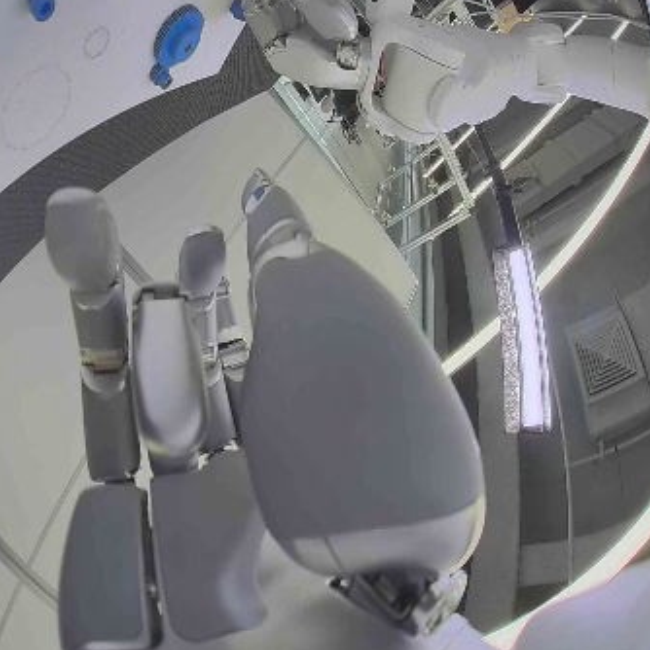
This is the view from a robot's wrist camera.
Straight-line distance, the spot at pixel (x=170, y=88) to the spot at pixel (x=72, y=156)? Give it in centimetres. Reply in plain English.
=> The spot at pixel (x=170, y=88) and the spot at pixel (x=72, y=156) are 15.5 cm apart.
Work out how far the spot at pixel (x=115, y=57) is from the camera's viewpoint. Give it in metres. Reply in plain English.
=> The camera is separated from the spot at pixel (x=115, y=57) by 0.132 m.
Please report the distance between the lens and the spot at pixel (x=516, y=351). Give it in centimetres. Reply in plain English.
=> In this image, the depth of the spot at pixel (x=516, y=351) is roughly 54.0 cm.
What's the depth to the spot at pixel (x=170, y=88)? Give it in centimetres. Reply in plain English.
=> The range from the camera to the spot at pixel (x=170, y=88) is 25.5 cm.
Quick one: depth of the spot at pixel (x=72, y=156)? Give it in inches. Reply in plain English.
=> The camera sees the spot at pixel (x=72, y=156) at a depth of 6.9 in.
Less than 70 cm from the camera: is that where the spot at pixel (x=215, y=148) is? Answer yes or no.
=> No.
